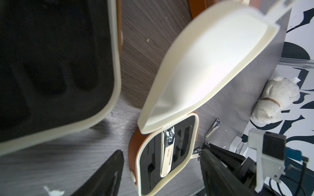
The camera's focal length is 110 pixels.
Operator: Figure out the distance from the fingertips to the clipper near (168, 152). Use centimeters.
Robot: 5.2 cm
